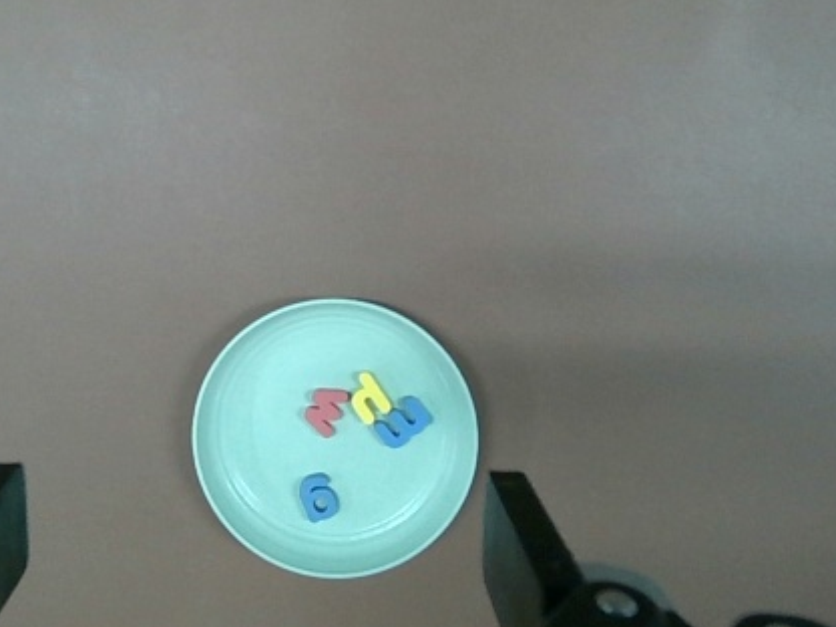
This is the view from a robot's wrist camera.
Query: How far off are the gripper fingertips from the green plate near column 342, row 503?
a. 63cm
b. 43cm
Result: b
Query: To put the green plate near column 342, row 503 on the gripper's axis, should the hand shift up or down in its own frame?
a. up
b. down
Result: b
